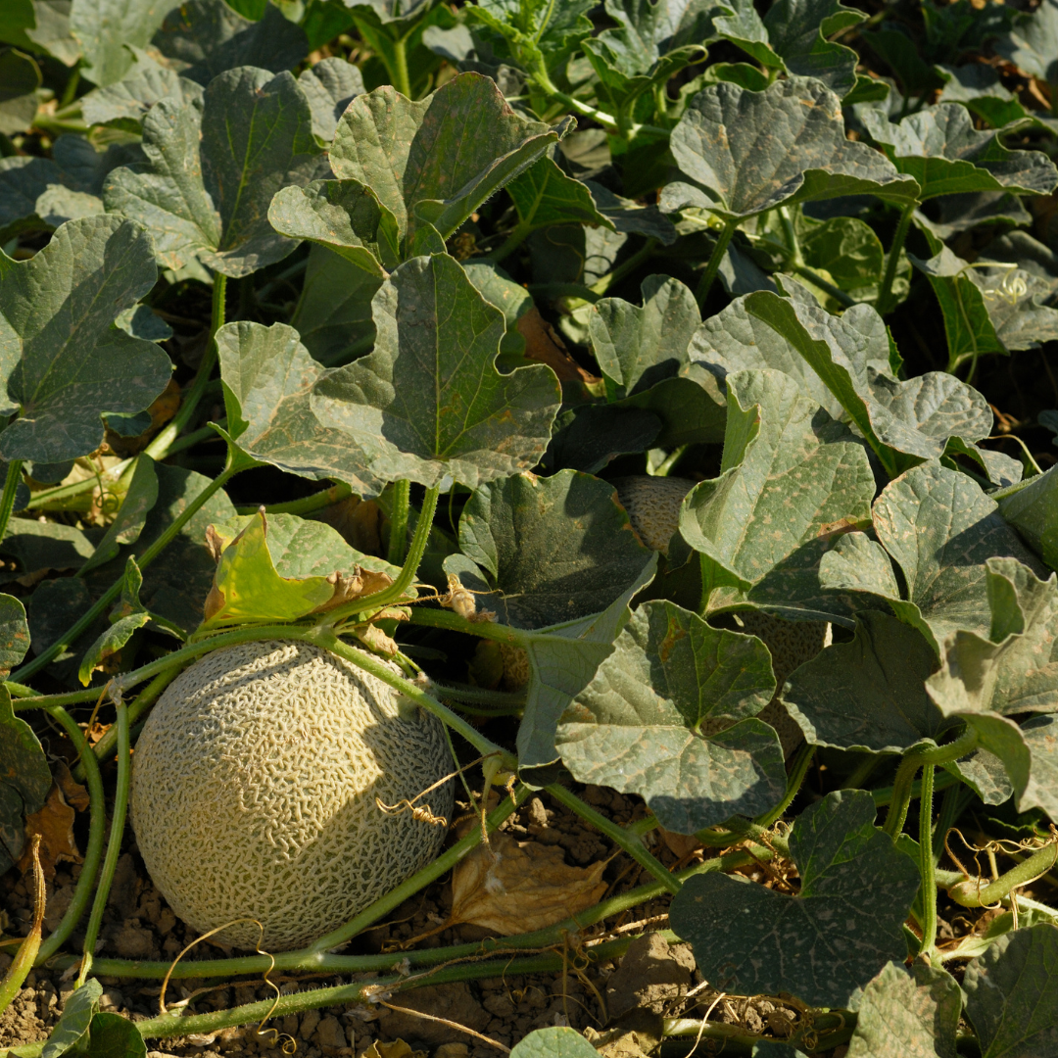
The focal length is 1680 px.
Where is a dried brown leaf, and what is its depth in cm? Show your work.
Pixel: (521, 887)
Edges: (452, 889), (605, 884)
Apparent size = sqrt((605 - 452)**2 + (889 - 884)**2) = 153 px
Real size ~ 7.4 cm
Distance from the camera = focal length * real size / apparent size = 1680 * 7.4 / 153 = 81.3 cm
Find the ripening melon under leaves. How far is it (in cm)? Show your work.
Pixel: (283, 793)
Edges: (137, 835), (446, 745)
Apparent size = sqrt((446 - 137)**2 + (835 - 745)**2) = 322 px
Real size ~ 15.0 cm
Distance from the camera = focal length * real size / apparent size = 1680 * 15.0 / 322 = 78.3 cm
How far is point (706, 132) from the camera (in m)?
0.96
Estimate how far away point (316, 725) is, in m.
0.78
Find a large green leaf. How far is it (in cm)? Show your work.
Pixel: (876, 391)
Edges: (749, 295), (990, 458)
Apparent size = sqrt((990 - 749)**2 + (458 - 295)**2) = 291 px
Real size ~ 15.0 cm
Distance from the camera = focal length * real size / apparent size = 1680 * 15.0 / 291 = 86.6 cm
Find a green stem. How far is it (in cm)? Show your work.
Pixel: (110, 843)
Edges: (78, 987), (122, 701)
Apparent size = sqrt((122 - 78)**2 + (987 - 701)**2) = 289 px
Real size ~ 13.8 cm
Distance from the camera = focal length * real size / apparent size = 1680 * 13.8 / 289 = 80.2 cm
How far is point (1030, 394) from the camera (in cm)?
114.3
